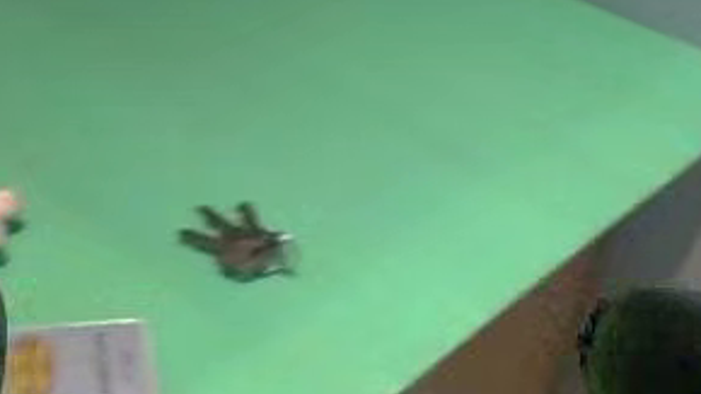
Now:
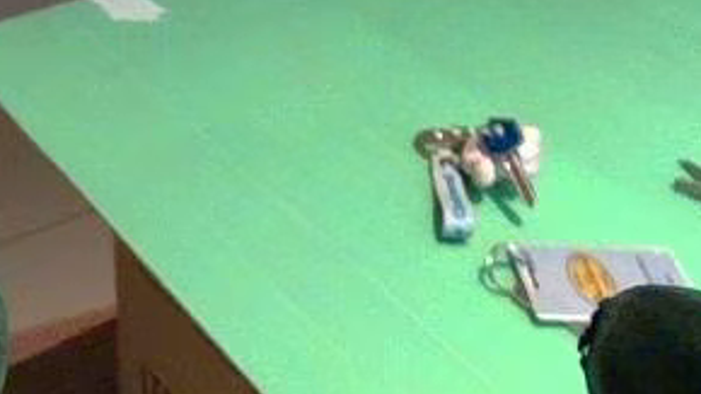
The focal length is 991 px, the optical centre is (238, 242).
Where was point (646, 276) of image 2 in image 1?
[102, 355]
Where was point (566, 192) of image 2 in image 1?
[54, 259]
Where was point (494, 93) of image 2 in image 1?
[17, 147]
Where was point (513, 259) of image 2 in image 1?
out of view
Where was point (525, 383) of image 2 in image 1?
out of view
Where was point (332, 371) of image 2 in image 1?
out of view
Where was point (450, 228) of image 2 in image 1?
out of view
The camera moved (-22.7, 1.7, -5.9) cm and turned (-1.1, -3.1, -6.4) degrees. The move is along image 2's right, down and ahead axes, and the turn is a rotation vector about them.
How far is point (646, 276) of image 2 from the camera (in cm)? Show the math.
Match in image 1: (102, 355)
Lens distortion: small
Without the rotation = (102, 355) rotated by (1.1, 3.1, 6.4) degrees = (146, 322)
Shift in x = 146 − 646 = -500 px
Pixels from centre = 146 − 238 = -92 px
Depth = (focal length × move right − pixels from centre × move ahead) / shift = (991 × (-22.7) − (-92) × (-5.9)) / (-500) = (-22495.7 − 542.8) / (-500) = -23038.5 / (-500) = 46.1 cm
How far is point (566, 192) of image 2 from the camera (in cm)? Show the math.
Match in image 1: (54, 259)
Lens distortion: small
Without the rotation = (54, 259) rotated by (1.1, 3.1, 6.4) degrees = (109, 222)
Shift in x = 109 − 566 = -457 px
Pixels from centre = 109 − 238 = -129 px
Depth = (focal length × move right − pixels from centre × move ahead) / shift = (991 × (-22.7) − (-129) × (-5.9)) / (-457) = (-22495.7 − 761.1) / (-457) = -23256.8 / (-457) = 50.9 cm
